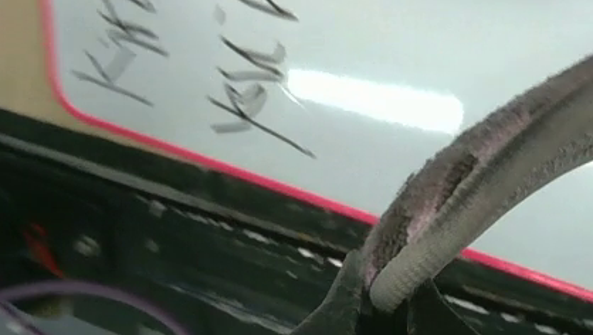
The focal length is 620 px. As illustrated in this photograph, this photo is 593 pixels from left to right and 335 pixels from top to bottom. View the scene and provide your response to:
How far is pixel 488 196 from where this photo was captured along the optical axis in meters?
0.103

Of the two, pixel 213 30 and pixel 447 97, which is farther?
pixel 213 30

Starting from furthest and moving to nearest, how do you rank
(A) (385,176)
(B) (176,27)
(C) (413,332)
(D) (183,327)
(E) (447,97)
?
(D) (183,327), (B) (176,27), (A) (385,176), (E) (447,97), (C) (413,332)

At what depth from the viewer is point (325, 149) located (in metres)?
0.346

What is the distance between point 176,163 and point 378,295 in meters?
0.314

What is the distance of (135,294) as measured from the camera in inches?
18.48

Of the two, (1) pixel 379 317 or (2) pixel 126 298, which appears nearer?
(1) pixel 379 317

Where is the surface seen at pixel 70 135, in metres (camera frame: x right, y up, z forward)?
(-0.151, 0.021, 0.447)

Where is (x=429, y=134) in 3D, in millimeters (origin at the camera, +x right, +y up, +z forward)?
(68, 17, 312)

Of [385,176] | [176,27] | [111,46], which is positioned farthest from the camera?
[111,46]

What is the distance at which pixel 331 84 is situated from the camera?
329 mm

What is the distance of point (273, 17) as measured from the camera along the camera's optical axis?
1.087ft

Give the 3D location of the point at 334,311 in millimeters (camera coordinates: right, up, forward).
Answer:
(6, -24, 101)

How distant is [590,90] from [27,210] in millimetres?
448

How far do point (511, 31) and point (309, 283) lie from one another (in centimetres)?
19.9

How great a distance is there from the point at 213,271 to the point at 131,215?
71 millimetres

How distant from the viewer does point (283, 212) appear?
0.380 m

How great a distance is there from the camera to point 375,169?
0.335 metres

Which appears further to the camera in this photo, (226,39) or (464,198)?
(226,39)

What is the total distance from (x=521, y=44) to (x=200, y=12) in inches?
6.88

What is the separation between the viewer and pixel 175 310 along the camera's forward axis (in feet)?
1.494

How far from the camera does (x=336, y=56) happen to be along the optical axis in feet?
1.054

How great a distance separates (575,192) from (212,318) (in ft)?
0.873
